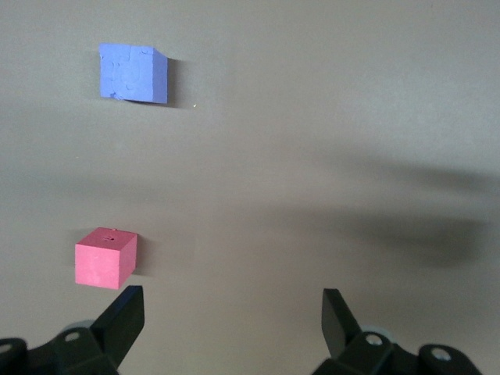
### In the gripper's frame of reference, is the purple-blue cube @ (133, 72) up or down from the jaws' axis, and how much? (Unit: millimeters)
Up: 181 millimeters.

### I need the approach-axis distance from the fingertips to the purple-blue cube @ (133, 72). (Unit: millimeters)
193 millimeters.

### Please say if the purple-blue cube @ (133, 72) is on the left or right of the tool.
Left.

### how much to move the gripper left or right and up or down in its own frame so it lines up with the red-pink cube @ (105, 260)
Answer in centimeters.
Left: 18.6 centimeters, down: 5.2 centimeters.

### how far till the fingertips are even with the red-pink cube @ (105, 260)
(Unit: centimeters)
23.4 centimeters.

